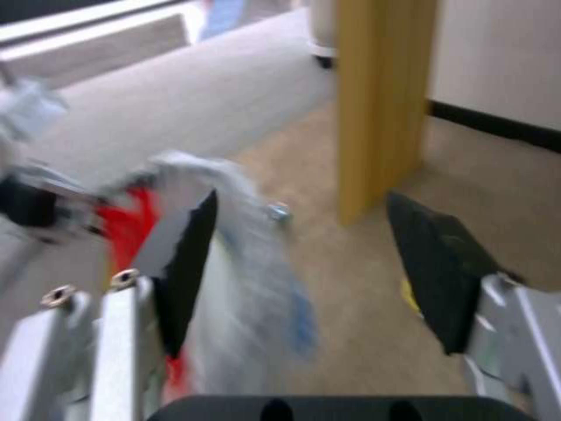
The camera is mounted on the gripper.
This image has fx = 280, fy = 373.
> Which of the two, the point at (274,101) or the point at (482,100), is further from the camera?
the point at (274,101)
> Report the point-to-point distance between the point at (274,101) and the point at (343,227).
95.2 cm
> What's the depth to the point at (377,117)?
74.5 cm
